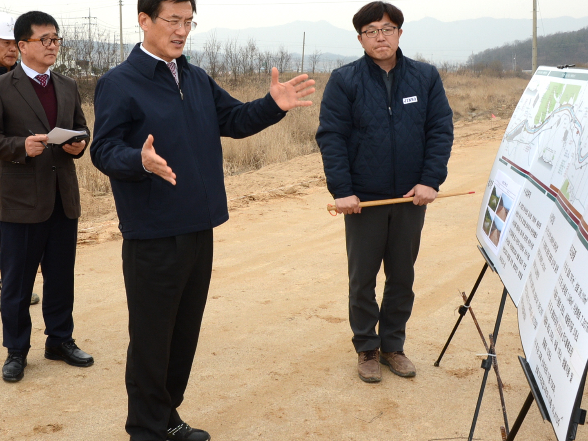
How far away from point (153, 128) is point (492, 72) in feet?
235

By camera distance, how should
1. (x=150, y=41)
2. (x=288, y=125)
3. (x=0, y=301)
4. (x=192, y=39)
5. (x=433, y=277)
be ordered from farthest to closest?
(x=192, y=39)
(x=288, y=125)
(x=433, y=277)
(x=0, y=301)
(x=150, y=41)

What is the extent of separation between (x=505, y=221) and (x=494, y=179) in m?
0.48

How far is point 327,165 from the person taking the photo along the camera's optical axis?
3.72 meters

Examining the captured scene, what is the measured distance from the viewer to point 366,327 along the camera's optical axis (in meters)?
3.87

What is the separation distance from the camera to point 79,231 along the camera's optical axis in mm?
7359

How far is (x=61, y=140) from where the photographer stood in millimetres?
3595

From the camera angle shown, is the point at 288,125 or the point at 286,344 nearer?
the point at 286,344

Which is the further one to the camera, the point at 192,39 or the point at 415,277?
the point at 192,39

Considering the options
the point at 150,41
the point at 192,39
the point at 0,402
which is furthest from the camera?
the point at 192,39

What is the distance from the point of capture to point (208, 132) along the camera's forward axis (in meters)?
2.82

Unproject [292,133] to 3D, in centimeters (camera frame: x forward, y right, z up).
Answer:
(1683, -3, 228)

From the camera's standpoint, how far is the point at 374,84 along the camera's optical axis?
3.70 metres

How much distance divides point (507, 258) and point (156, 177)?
1733 mm

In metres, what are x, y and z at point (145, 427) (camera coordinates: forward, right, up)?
(2.88, -0.66, -0.92)

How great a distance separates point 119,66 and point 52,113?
61.1 inches

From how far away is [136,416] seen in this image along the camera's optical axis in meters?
2.88

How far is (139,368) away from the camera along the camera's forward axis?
283 centimetres

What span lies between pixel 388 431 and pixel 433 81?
1975mm

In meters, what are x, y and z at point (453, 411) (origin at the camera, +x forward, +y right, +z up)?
(3.50, 0.84, -1.01)

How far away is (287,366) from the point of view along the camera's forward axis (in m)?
4.04

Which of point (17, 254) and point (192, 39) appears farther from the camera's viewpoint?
point (192, 39)

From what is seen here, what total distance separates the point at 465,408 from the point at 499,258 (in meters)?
0.84
